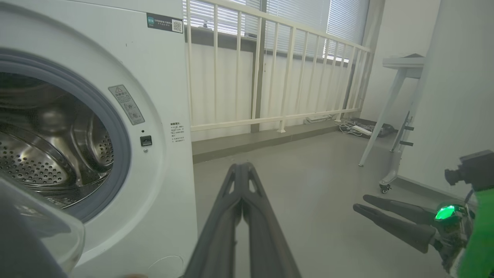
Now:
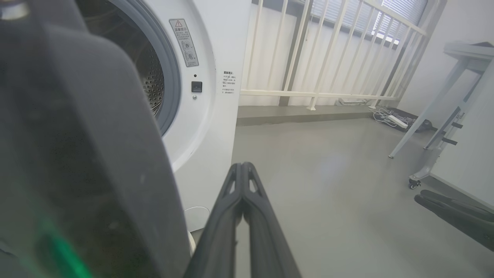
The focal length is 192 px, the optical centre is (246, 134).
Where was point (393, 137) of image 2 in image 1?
[361, 145]
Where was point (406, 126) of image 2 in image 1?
[370, 133]
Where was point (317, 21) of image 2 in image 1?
[271, 53]
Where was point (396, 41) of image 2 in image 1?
[345, 60]
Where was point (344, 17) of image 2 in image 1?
[294, 47]
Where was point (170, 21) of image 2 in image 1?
[110, 88]
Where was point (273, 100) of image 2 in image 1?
[244, 128]
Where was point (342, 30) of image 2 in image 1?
[295, 58]
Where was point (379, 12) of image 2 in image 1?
[325, 38]
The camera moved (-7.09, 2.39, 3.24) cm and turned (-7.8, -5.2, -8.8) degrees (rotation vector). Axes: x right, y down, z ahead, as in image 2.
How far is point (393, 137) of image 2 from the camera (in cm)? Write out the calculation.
Same point in image 1: (361, 145)
Lens distortion: small
Corrected for the turn = (361, 145) rotated by (7.8, 5.2, 8.8) degrees = (384, 139)
Parallax in x = 384 - 393 = -9 px, too small to triangulate
Estimated depth ≈ 162.1 cm
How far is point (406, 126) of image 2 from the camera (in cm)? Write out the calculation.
Same point in image 1: (370, 133)
Lens distortion: too large to triangulate
Estimated depth ≈ 175.2 cm
